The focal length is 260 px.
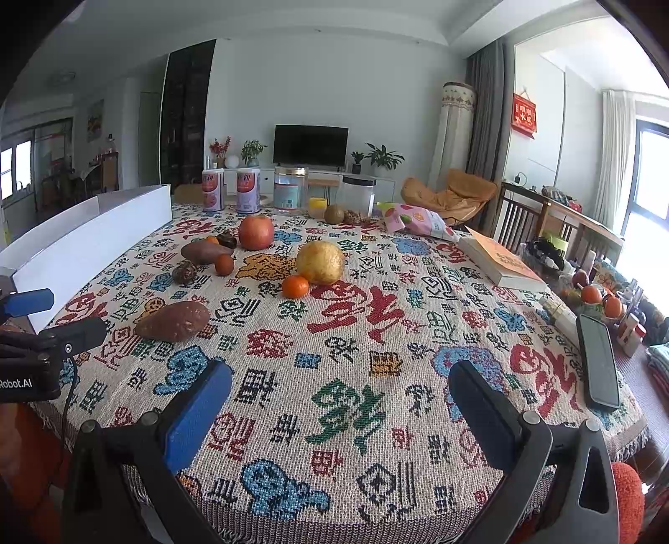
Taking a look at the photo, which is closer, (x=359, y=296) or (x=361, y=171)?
(x=359, y=296)

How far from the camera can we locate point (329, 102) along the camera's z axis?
2439 millimetres

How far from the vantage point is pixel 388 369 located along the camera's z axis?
0.238m

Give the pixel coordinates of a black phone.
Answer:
[598,366]

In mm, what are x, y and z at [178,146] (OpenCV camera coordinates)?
(-2158, -1922, 2609)

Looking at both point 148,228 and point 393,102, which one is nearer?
point 148,228

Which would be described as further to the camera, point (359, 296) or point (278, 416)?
point (359, 296)

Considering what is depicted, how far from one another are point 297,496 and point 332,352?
0.482 feet

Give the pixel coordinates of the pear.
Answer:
(321,262)

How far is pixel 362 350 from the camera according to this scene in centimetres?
25.8

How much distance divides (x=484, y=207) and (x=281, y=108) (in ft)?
8.342

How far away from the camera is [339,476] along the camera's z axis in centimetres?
14.3

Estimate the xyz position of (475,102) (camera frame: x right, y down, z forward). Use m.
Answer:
(1.528, -2.056, 1.999)

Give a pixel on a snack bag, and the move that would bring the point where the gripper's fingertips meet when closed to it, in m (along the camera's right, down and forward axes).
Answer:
(413, 219), offset (0.181, -0.202, 0.458)

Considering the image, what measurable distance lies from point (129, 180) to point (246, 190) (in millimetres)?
4356

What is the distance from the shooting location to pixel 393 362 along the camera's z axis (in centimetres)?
24.6

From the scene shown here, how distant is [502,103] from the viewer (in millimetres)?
1665

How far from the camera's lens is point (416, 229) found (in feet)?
1.946

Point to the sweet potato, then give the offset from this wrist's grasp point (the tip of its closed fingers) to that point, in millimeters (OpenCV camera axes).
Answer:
(173, 321), offset (-163, -4, 86)

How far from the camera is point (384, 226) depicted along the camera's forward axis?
2.107 feet

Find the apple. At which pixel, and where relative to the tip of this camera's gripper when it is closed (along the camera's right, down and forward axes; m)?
(256,232), offset (-0.141, -0.132, 0.290)

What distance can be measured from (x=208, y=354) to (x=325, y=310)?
0.480ft

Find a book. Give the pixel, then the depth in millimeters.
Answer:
(499, 262), 431 millimeters
